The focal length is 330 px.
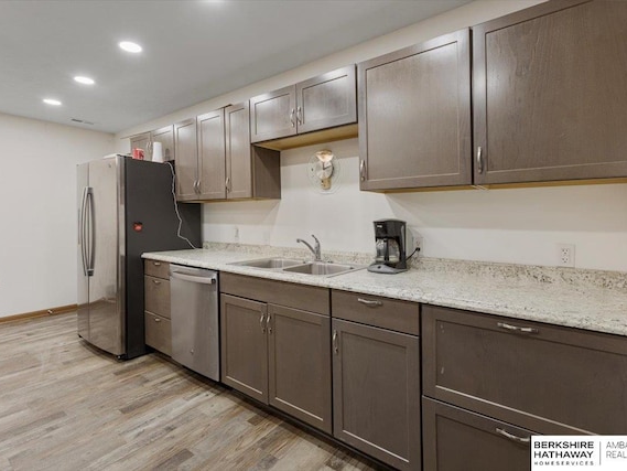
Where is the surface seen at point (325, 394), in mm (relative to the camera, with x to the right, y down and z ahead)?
(67, 882, 1837)

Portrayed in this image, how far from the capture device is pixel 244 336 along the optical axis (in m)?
2.27

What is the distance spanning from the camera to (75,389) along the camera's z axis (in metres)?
2.57

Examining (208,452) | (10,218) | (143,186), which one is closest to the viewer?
(208,452)

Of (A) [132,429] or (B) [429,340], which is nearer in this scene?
(B) [429,340]

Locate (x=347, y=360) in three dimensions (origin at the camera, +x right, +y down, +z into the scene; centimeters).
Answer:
(18, 66, 175)

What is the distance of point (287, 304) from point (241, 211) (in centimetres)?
167

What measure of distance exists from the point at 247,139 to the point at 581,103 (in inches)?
85.7

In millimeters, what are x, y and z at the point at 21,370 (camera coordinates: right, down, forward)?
(-2582, 1189, 2928)

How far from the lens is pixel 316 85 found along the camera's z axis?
226 centimetres

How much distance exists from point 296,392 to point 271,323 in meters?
0.43

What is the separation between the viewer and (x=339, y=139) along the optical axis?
256 cm

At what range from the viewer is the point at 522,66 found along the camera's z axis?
4.97 feet

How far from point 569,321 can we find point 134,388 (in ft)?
9.33

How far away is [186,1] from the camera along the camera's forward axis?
1982 mm

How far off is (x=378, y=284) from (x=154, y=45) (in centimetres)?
241

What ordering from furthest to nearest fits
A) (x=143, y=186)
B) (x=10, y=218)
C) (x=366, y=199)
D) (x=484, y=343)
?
(x=10, y=218), (x=143, y=186), (x=366, y=199), (x=484, y=343)

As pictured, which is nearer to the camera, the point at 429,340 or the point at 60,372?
the point at 429,340

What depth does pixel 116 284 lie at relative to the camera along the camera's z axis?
3.07 m

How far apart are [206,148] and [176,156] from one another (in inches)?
19.9

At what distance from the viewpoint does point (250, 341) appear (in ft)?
7.30

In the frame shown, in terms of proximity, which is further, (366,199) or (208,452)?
(366,199)

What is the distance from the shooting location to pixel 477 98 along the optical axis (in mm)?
1640
